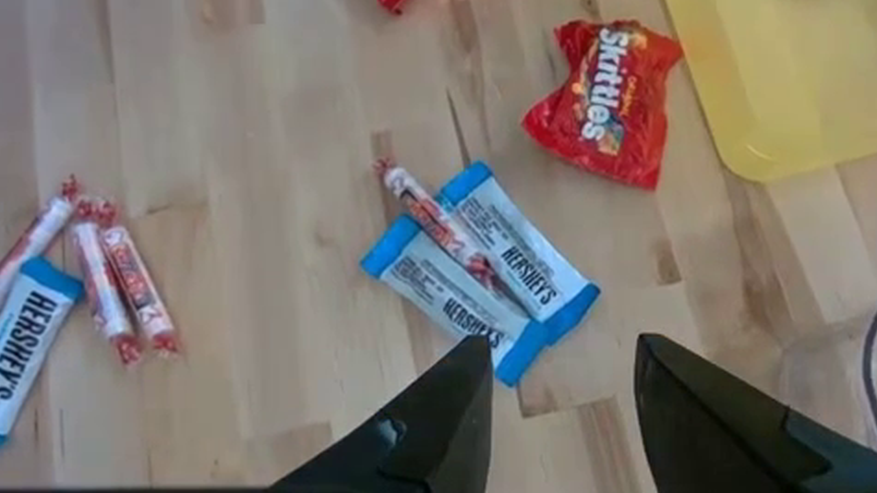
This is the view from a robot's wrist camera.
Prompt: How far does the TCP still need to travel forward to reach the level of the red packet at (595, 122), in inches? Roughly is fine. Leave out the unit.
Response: 8

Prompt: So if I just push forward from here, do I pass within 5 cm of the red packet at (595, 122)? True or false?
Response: true

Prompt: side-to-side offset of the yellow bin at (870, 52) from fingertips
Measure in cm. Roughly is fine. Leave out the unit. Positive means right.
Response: 17

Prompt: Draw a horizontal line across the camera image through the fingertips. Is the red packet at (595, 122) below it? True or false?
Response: false

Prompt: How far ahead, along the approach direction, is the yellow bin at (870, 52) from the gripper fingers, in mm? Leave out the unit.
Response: 224

